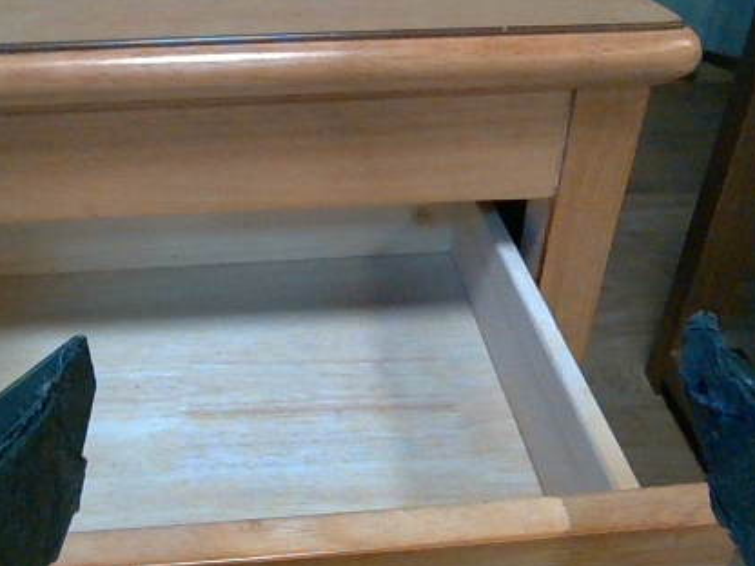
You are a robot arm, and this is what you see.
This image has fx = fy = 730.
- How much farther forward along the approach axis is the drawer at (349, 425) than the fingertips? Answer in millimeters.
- 193 millimeters
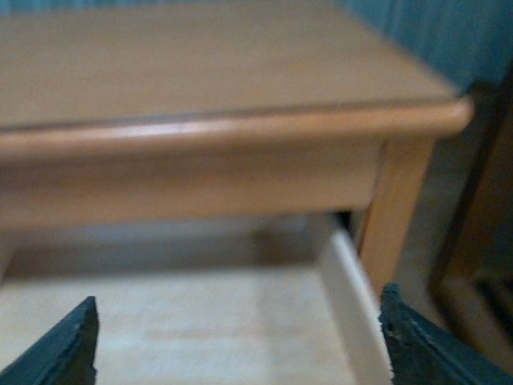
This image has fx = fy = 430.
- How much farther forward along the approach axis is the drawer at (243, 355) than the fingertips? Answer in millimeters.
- 183 millimeters
